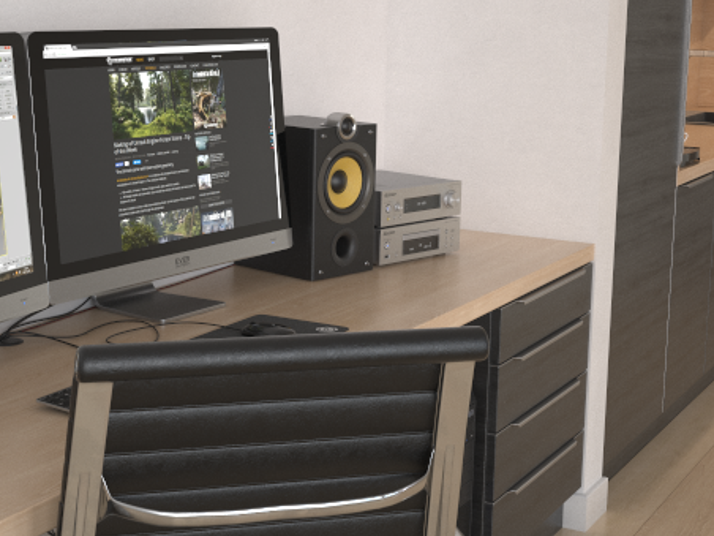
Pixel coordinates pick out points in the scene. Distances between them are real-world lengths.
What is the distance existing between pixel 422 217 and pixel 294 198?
0.38m

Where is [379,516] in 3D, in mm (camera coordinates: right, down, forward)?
(27, 300, 1713)

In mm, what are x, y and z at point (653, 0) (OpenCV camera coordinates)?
(793, -716, 3746)

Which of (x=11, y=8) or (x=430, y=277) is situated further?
(x=430, y=277)

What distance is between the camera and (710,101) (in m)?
6.66

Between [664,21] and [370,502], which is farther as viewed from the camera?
[664,21]

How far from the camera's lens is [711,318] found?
4.76 metres

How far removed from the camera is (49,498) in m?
1.70

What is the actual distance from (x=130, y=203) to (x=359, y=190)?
67 cm

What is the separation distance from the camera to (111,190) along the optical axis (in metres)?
2.48

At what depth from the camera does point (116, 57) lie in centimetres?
248

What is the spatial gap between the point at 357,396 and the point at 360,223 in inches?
57.7

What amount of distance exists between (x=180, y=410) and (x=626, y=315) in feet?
8.07

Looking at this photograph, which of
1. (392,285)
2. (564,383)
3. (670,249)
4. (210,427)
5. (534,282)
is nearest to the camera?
(210,427)

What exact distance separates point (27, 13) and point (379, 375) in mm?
1174

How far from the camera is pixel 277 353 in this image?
150 centimetres

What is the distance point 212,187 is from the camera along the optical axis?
2723 millimetres

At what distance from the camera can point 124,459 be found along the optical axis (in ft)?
5.14

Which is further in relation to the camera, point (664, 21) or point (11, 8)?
point (664, 21)

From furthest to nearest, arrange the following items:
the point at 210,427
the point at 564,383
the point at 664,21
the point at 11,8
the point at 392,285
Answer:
the point at 664,21
the point at 564,383
the point at 392,285
the point at 11,8
the point at 210,427

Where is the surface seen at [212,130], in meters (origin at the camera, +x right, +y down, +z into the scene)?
(-0.28, -0.27, 2.72)

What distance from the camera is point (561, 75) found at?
349cm

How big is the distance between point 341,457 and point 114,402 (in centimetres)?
29
